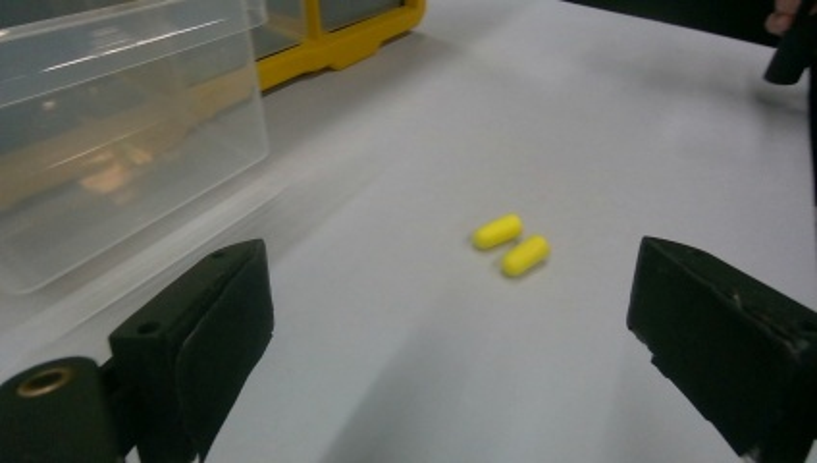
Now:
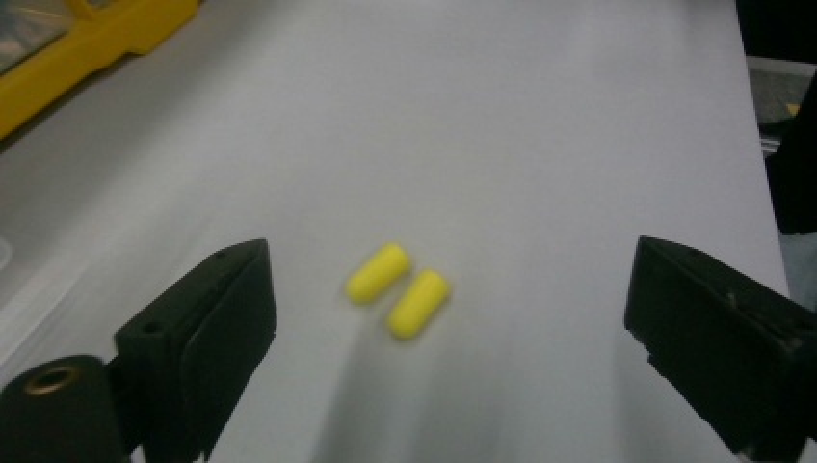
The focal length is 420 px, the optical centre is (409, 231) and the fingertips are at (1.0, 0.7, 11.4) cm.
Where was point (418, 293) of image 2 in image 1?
[527, 248]
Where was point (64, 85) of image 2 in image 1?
[288, 76]
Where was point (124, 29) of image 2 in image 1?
[333, 50]
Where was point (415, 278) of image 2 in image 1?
[524, 239]
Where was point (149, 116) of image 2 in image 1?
[338, 108]
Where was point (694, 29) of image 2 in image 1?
[769, 139]
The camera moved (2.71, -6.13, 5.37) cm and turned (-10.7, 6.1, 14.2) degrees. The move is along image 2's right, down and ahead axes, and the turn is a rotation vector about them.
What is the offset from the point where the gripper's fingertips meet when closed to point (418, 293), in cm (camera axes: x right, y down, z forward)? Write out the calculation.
In image 1: (527, 248)
Lens distortion: small
Corrected for the turn = (527, 248) rotated by (10.7, -6.1, -14.2) degrees = (473, 146)
Parallax in y = 146 - 293 = -147 px
Pixels from centre = 146 - 231 = -85 px
Depth = (focal length * move down - pixels from centre * move ahead) / parallax = (420 * (-6.13) - (-85) * 5.37) / (-147) = (-2574.6 - (-456.45)) / (-147) = -2118.15 / (-147) = 14.4 cm
Right of the camera = (x - centre x) * depth / focal length = (418 - 409) * 14.4 / 420 = 0.3 cm
Down from the camera = (y - centre y) * depth / focal length = (293 - 231) * 14.4 / 420 = 2.1 cm
Offset = (right, down, depth) - fingertips = (0.3, 2.1, 14.4) - (1.0, 0.7, 11.4) = (-0.7, 1.4, 3.0) cm
Between the fingers? no
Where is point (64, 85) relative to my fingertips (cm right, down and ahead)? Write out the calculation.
In image 1: (288, 76)
Lens distortion: small
Corrected for the turn = (288, 76) rotated by (10.7, -6.1, -14.2) degrees = (175, 17)
Parallax in x = 175 - 64 = 111 px
Pixels from centre = 175 - 409 = -234 px
Depth = (focal length * move right - pixels from centre * move ahead) / parallax = (420 * 2.71 - (-234) * 5.37) / 111 = (1138.2 - (-1256.58)) / 111 = 2394.78 / 111 = 21.6 cm
Right of the camera: about -17.9 cm
Down from the camera: about -7.6 cm
Offset = (right, down, depth) - fingertips = (-17.9, -7.6, 21.6) - (1.0, 0.7, 11.4) = (-18.9, -8.3, 10.2) cm
Between the fingers? no
